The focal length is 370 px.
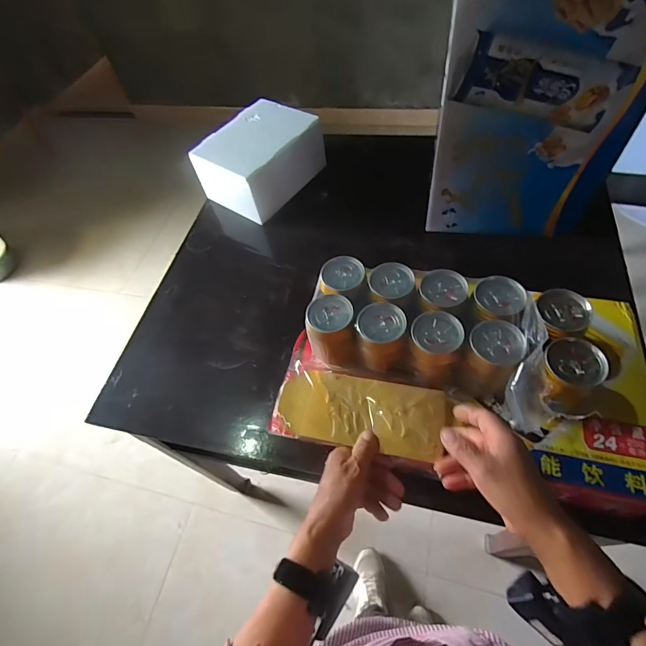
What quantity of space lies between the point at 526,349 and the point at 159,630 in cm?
138.9

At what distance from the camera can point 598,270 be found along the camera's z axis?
0.70 m

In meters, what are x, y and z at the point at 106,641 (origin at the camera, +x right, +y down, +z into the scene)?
(-0.685, 1.008, 1.184)

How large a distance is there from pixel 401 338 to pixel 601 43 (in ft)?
1.46

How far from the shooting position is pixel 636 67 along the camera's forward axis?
47.8 cm

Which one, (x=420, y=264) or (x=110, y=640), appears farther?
(x=110, y=640)

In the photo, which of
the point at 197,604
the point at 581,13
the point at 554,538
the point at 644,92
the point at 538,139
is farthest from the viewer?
the point at 197,604

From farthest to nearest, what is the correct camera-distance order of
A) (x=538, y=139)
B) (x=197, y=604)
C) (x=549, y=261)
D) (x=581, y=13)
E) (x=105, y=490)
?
1. (x=105, y=490)
2. (x=197, y=604)
3. (x=549, y=261)
4. (x=538, y=139)
5. (x=581, y=13)

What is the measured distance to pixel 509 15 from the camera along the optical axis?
454 mm

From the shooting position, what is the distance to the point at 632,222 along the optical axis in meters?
2.07

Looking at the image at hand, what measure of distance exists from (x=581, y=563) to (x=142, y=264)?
237.7 centimetres

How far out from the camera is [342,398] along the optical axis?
49.6cm

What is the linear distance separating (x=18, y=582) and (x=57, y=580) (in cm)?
11.4

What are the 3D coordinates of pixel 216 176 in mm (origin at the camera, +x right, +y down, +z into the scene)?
(-233, -322, 822)

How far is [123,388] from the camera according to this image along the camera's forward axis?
67.8 centimetres

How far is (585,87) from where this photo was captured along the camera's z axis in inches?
20.09

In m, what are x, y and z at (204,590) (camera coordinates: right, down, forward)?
(-0.381, 0.858, 1.200)

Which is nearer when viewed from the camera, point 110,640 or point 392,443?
point 392,443

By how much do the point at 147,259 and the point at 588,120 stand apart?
87.59 inches

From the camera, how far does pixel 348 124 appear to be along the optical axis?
246.0 cm

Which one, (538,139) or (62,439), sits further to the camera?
(62,439)

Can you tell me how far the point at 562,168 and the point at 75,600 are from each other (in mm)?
1794

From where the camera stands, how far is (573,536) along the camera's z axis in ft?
1.05
